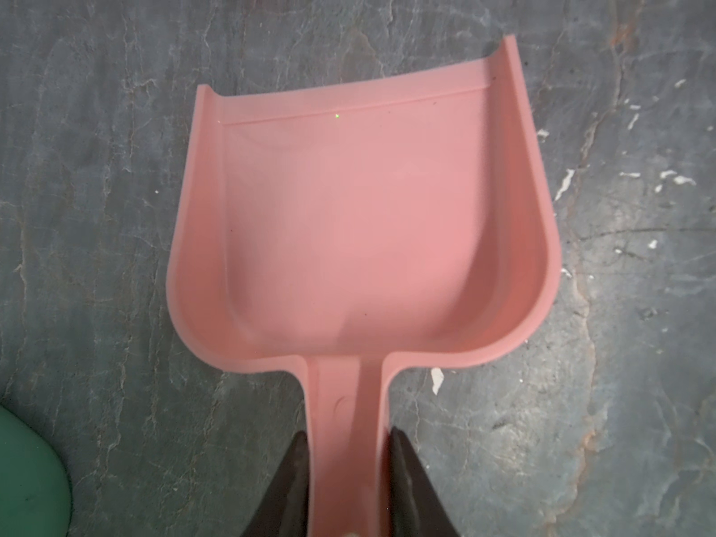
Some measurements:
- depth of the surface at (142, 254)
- 6.6in.
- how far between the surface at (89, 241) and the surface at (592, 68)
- 10.7in.
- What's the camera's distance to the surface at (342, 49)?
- 5.9in.
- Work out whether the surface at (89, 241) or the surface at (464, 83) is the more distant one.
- The surface at (89, 241).
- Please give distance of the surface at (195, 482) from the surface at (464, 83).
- 9.2in.
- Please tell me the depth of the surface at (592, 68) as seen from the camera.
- 5.2in.
